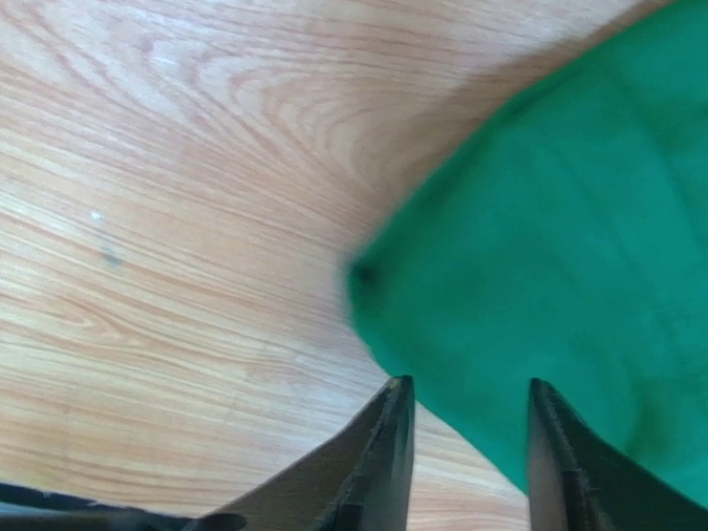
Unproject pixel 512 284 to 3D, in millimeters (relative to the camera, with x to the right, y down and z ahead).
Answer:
(47, 6, 199)

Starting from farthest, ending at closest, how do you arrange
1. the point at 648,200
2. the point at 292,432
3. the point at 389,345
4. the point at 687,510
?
the point at 292,432, the point at 389,345, the point at 648,200, the point at 687,510

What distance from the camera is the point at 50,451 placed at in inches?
9.73

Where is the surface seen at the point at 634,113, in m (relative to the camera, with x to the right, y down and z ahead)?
(0.074, -0.040, 0.173)

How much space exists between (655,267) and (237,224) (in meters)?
0.124

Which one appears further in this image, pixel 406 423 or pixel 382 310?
pixel 382 310

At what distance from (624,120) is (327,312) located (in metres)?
0.103

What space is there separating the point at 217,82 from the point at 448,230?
69mm

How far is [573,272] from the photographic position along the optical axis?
0.198m

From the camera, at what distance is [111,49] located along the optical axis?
17.1cm

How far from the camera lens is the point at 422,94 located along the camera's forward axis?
174mm

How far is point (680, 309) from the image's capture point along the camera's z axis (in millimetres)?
208

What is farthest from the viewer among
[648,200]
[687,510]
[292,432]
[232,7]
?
[292,432]

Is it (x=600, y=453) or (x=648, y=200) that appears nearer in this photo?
(x=600, y=453)

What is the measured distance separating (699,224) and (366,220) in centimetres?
10.0

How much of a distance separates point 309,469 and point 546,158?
117 millimetres

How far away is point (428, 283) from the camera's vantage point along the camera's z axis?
0.649 feet

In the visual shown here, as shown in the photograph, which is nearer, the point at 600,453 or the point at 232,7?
the point at 600,453

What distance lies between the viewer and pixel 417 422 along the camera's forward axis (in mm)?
241

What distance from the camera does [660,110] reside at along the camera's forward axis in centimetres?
17.4

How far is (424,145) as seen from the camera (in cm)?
18.2

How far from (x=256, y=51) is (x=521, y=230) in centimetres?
8.3

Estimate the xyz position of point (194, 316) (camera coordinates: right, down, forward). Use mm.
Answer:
(-46, 16, 215)
